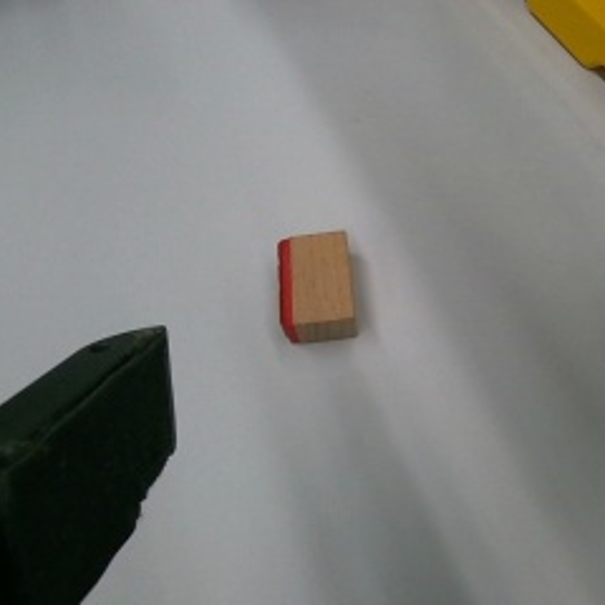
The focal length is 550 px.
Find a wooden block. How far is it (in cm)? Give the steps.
Pixel: (313, 255)
Endpoints: (311, 236), (320, 339)
Apparent size = √((320 - 311)² + (339 - 236)²) = 103 px
Physical size ≈ 3.7 cm
Distance from the camera = focal length × physical size / apparent size = 550 × 3.7 / 103 = 19.8 cm
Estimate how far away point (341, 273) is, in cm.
18.7
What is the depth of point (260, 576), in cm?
15.8
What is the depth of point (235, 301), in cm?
20.1
